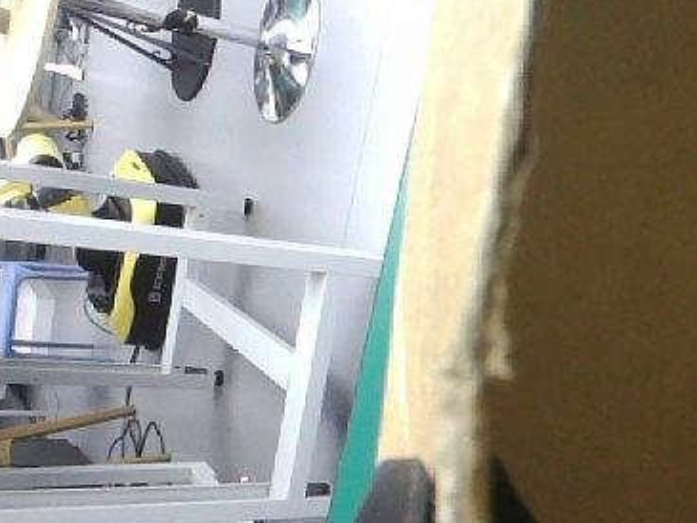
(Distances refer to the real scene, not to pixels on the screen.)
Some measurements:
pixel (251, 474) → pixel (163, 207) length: 1.12 m.
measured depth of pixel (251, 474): 2.98 m.
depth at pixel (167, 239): 2.11 m.
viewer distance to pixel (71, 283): 4.91 m.
